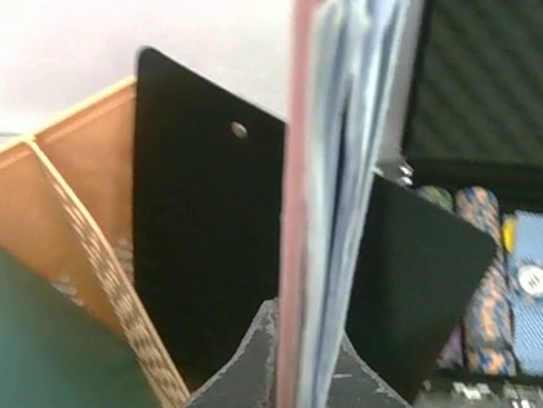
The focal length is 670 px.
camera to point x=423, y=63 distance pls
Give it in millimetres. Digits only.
586
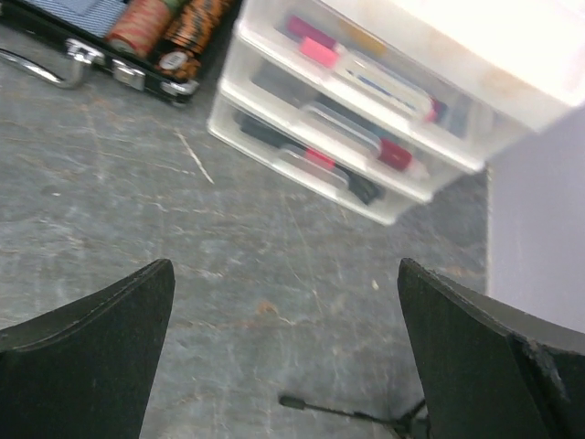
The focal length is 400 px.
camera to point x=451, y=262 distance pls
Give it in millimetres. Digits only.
471
